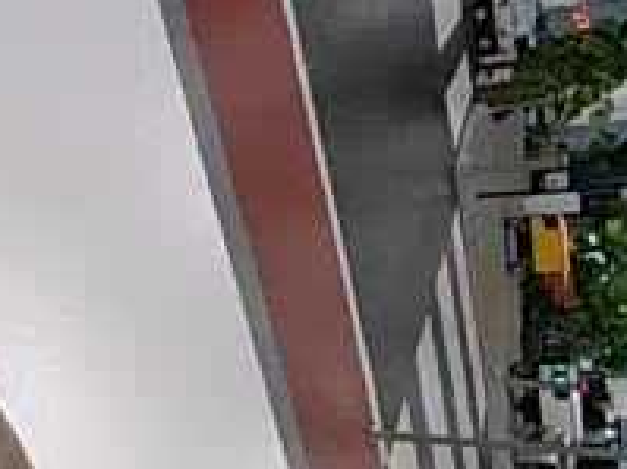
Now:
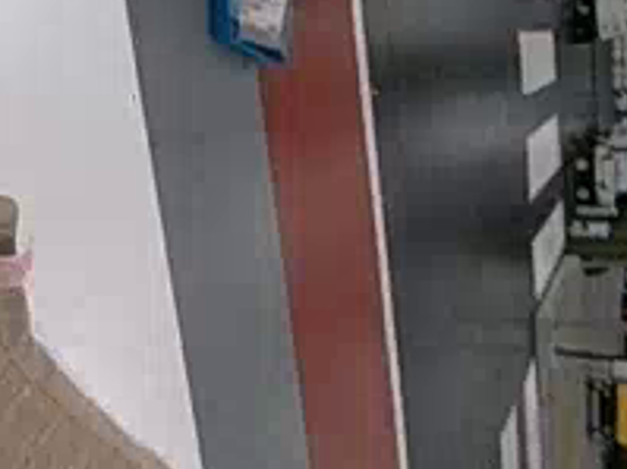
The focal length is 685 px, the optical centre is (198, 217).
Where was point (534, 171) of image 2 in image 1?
[439, 24]
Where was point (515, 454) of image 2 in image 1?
[449, 296]
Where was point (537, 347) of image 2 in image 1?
[458, 195]
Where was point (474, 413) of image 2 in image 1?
[410, 263]
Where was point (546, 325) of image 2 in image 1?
[464, 173]
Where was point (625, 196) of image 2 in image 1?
[524, 40]
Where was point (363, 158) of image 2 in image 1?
[282, 20]
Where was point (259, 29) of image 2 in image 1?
out of view
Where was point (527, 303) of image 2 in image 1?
[446, 154]
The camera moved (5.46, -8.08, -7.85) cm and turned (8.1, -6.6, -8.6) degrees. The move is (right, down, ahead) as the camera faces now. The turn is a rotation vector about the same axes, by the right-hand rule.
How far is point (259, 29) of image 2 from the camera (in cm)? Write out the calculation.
Match in image 1: out of view, so can't triangulate
Estimated depth ≈ 194.5 cm
